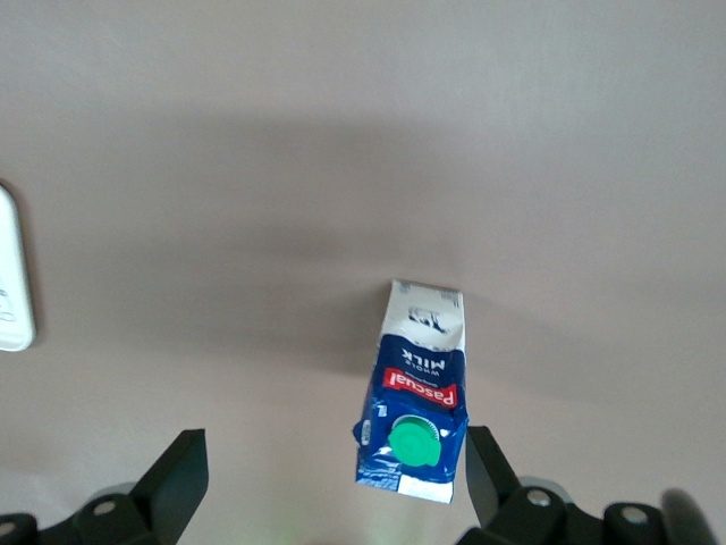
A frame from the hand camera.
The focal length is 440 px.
### How far forward is the green cap at (x=414, y=436), measured from the fingertips along where the gripper points?
approx. 12 cm

### Exercise: find the lateral displacement from the fingertips to the green cap at (x=414, y=436).
4 cm to the right

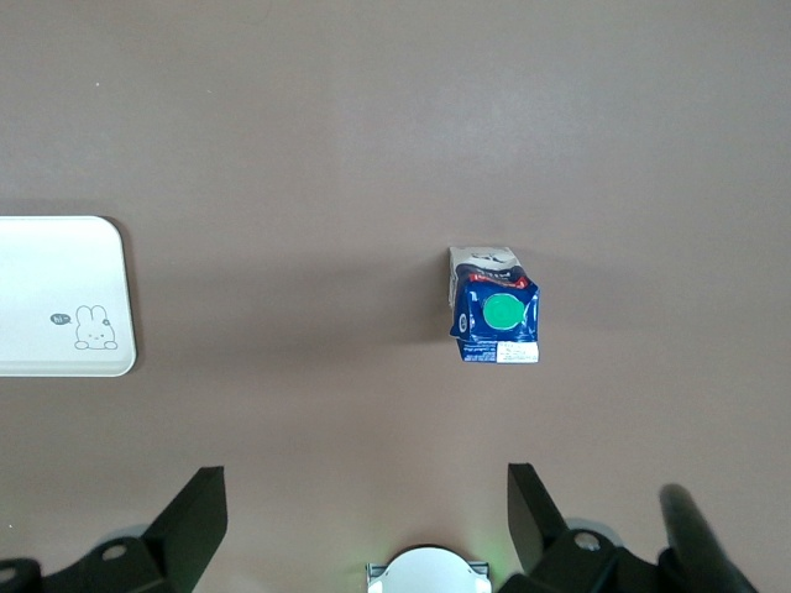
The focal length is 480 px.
### How far forward is the green cap at (x=503, y=309), measured from the fingertips along where the gripper points?
approx. 26 cm

### Exercise: find the lateral displacement from the fingertips to the green cap at (x=503, y=309).
11 cm to the right

